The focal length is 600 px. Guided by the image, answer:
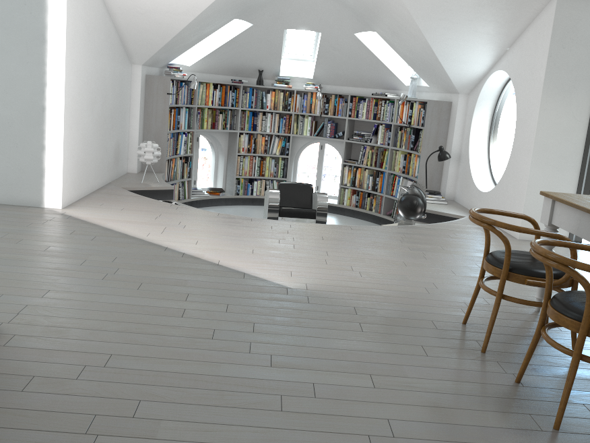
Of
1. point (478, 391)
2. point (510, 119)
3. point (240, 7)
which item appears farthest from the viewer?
point (510, 119)

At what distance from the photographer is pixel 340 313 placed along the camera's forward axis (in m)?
3.66

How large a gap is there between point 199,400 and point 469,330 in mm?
1796

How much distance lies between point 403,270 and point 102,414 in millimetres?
2888

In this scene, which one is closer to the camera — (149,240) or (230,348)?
(230,348)

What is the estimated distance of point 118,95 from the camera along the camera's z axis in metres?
7.38

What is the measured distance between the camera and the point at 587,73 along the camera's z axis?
5940 mm

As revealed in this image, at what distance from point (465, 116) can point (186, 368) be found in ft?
21.3

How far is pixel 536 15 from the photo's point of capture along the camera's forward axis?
616 cm

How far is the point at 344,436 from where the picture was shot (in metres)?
2.35

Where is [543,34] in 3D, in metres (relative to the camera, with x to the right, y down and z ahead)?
(2.50, -1.88, 6.00)

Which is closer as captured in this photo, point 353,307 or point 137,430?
point 137,430

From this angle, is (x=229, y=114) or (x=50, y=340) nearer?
(x=50, y=340)

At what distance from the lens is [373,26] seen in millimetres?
8114

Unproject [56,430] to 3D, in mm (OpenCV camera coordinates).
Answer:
(-872, 764, 2197)

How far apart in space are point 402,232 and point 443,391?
3.38 m

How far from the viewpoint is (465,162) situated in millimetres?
8119

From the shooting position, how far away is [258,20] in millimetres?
8638

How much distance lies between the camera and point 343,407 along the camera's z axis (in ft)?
8.42

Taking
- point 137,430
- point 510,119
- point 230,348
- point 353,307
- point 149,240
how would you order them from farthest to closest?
point 510,119 > point 149,240 > point 353,307 > point 230,348 > point 137,430

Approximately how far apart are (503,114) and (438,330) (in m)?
27.5

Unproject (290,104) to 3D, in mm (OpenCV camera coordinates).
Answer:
(-75, -1991, 10126)

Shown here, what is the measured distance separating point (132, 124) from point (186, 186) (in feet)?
5.31
